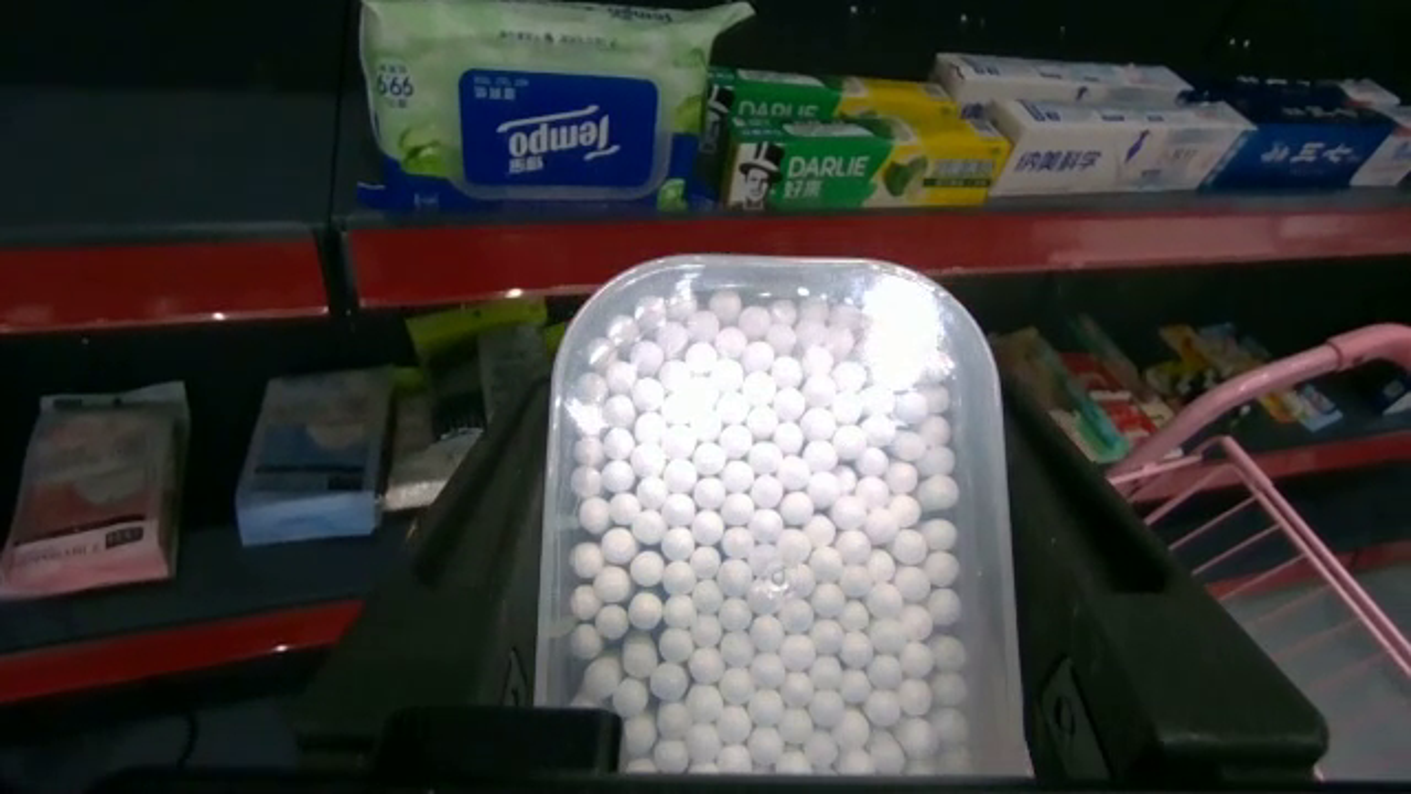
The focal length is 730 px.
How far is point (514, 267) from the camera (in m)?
0.395
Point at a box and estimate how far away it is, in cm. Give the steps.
Location: (1090, 146)
Edge pixels: (1121, 109), (1121, 190)
Size in the image = 190 - 109 = 81 px
Actual size ≈ 5.9 cm
Depth = focal length * actual size / size in the image = 730 * 5.9 / 81 = 53.2 cm
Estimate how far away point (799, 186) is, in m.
0.427
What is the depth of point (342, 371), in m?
0.777
